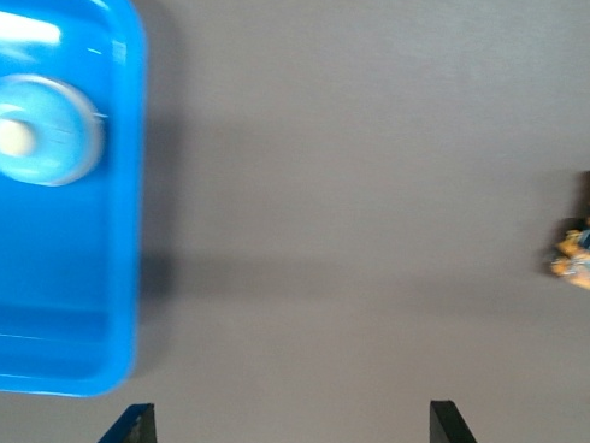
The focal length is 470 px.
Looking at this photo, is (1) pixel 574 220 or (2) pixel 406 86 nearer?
(2) pixel 406 86

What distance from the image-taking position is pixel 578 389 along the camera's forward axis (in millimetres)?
359

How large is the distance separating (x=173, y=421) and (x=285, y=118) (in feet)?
0.811

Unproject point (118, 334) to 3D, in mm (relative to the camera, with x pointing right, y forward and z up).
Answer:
(-114, 306, -73)

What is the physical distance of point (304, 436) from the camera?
1.205 feet

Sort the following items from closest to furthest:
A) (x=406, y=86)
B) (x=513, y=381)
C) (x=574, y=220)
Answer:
(x=406, y=86) < (x=574, y=220) < (x=513, y=381)

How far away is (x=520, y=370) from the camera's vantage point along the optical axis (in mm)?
353

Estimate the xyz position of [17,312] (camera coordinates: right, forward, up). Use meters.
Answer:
(-0.193, 0.332, -0.064)

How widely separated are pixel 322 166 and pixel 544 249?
0.173m

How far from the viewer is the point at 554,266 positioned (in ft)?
1.058

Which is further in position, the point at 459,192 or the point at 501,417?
the point at 501,417

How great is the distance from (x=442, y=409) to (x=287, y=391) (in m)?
0.239

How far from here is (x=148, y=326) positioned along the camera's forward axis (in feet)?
1.114

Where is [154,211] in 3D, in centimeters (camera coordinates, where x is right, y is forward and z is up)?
(-9.3, 31.6, 0.7)

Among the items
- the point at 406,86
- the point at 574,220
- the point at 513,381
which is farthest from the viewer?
the point at 513,381

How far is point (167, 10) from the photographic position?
0.284 metres

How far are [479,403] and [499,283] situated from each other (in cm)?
10.6

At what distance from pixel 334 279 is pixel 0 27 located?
0.839 feet

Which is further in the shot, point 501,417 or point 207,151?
point 501,417

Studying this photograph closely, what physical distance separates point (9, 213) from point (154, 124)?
0.372 ft

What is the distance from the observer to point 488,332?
1.128 ft

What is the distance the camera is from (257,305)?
33.6 cm

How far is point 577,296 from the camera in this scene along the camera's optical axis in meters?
0.336
